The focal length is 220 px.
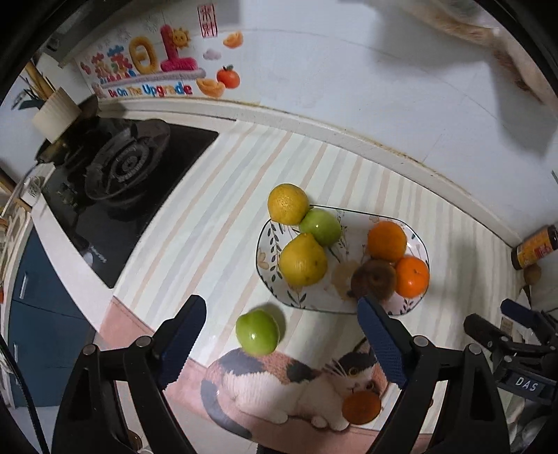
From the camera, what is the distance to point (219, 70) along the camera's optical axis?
0.34 metres

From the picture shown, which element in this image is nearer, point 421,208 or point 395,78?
point 395,78

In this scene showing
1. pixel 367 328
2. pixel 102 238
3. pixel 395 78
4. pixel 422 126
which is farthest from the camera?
pixel 102 238

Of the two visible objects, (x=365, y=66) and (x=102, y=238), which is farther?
(x=102, y=238)

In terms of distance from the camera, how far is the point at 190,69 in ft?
1.15

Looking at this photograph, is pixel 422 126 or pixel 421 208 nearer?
pixel 422 126

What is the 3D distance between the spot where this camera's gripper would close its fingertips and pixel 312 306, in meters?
0.15

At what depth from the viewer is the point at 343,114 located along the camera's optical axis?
0.34m

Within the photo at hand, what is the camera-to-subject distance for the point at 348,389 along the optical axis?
0.785 feet

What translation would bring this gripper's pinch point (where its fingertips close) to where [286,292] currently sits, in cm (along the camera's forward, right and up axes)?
(15.1, 0.9, -4.0)

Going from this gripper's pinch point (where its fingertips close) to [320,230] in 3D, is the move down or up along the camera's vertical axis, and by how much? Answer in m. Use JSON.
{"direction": "up", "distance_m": 0.044}

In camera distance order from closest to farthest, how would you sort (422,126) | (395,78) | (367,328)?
(367,328), (395,78), (422,126)

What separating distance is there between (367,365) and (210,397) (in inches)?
9.20

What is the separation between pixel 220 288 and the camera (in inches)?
11.83

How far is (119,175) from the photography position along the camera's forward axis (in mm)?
366

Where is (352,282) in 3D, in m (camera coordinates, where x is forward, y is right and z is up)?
(0.270, 0.096, -0.060)

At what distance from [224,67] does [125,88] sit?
45.3 centimetres

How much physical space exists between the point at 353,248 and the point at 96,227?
512mm

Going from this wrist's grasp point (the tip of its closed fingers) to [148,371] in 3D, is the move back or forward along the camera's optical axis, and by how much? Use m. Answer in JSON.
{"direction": "back", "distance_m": 0.078}

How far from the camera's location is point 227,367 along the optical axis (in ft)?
0.83

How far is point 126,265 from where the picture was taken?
12.23 inches

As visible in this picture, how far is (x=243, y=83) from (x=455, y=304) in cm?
59.9

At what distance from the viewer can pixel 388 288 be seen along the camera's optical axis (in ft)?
0.79

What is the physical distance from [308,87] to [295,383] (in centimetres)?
48.3

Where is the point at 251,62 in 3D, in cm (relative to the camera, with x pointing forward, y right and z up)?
(30.5, -5.5, 33.2)

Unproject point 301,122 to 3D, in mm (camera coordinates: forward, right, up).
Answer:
(392, 43, 234)

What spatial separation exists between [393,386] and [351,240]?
0.25 metres
